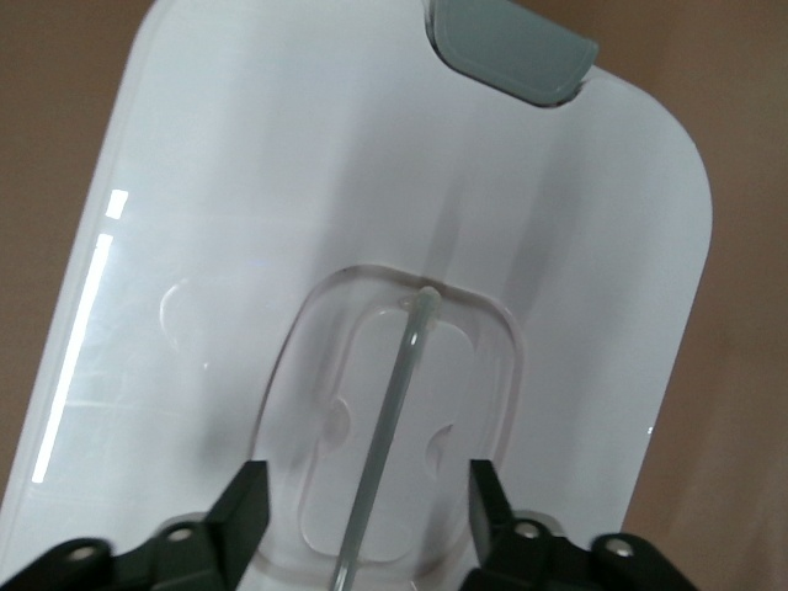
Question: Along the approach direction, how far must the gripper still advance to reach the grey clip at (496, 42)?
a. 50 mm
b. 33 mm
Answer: a

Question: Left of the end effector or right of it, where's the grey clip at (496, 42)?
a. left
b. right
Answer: b

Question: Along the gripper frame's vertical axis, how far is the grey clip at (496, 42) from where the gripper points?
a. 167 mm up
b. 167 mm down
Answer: a

